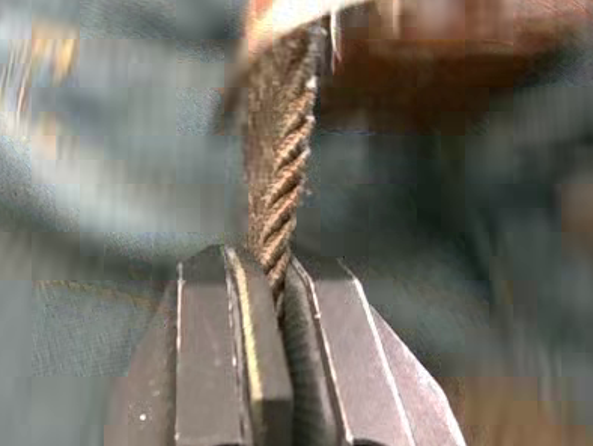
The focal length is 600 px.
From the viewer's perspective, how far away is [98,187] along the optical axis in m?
0.164

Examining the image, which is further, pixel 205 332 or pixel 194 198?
pixel 194 198

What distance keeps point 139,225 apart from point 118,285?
0.017 meters

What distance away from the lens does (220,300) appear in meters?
0.071

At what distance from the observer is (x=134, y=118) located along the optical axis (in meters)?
0.176

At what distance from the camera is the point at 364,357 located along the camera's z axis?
0.216ft

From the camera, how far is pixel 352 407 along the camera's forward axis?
6.1cm

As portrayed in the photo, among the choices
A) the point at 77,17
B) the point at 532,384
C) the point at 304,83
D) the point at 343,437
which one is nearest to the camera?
the point at 343,437

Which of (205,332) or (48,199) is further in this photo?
(48,199)

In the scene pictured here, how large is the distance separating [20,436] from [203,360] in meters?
0.110

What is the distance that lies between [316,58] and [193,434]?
2.13 inches

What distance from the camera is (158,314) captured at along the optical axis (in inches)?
2.78

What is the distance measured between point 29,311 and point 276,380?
12.0 cm

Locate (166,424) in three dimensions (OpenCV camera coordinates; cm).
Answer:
(-1.3, 2.1, 5.9)

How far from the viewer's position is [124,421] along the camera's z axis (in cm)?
6.0

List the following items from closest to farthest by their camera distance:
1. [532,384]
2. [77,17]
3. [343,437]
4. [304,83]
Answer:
[343,437] → [304,83] → [532,384] → [77,17]

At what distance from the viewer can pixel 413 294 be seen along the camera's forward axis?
145mm

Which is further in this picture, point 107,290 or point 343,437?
point 107,290

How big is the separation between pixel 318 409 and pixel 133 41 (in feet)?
0.529

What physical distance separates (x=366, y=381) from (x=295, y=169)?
3.1cm

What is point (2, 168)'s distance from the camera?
16.6 centimetres

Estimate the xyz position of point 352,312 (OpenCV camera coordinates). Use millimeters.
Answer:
(6, 11, 71)

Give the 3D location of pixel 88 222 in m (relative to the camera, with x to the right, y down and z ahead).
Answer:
(-0.058, 0.000, 0.161)
